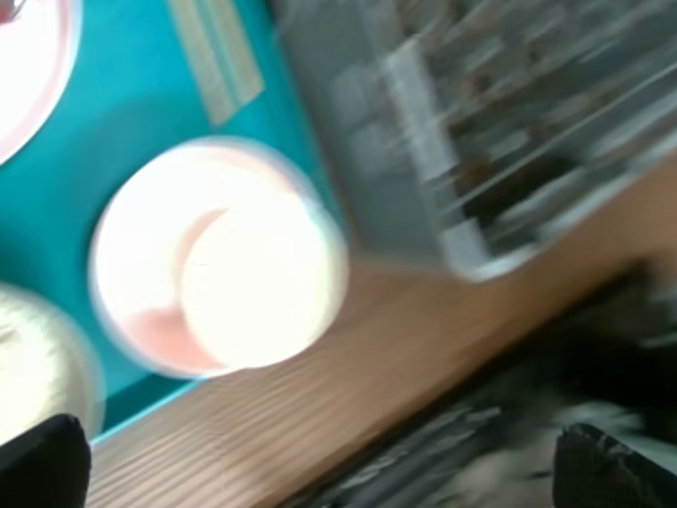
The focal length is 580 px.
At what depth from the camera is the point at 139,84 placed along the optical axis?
30.6 centimetres

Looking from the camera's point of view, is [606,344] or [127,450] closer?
[127,450]

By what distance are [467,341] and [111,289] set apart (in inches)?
10.88

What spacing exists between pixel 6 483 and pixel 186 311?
8.77 inches

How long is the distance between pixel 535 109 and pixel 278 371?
0.266 metres

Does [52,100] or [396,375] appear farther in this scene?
[396,375]

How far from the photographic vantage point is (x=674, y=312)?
1.821 feet

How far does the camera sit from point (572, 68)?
441 mm

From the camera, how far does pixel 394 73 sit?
0.277 m

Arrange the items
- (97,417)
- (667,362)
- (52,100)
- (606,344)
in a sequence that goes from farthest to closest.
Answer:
(606,344) → (667,362) → (97,417) → (52,100)

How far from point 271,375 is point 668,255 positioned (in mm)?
422

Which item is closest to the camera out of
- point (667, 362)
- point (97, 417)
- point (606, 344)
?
point (97, 417)

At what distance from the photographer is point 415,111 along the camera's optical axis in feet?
0.932

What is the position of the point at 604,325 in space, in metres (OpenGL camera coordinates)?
(0.228, -0.061, -0.502)

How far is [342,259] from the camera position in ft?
1.261

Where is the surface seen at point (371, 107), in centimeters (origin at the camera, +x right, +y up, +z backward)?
(1.7, 7.7, -30.5)

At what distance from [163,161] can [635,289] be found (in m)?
0.425

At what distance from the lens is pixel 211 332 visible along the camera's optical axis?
0.983 ft

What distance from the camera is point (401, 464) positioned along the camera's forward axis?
0.412m

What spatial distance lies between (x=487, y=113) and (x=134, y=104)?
24.2cm

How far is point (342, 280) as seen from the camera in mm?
386

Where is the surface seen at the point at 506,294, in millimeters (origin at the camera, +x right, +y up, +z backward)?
(134, -32, -465)

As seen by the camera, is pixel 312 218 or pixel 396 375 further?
pixel 396 375
